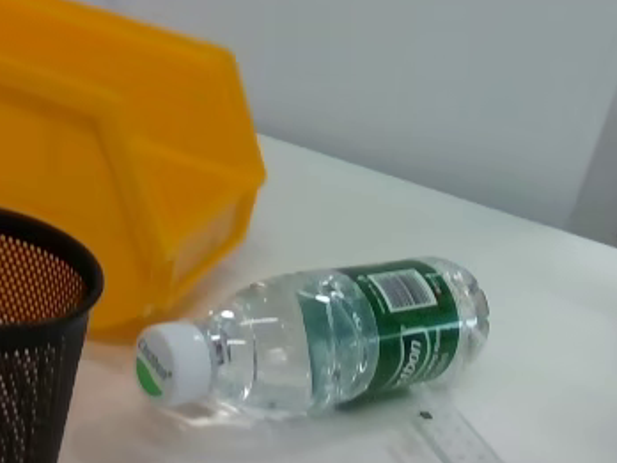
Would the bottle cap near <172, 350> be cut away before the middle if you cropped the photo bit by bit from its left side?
Yes

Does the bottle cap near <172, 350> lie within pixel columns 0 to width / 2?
Yes

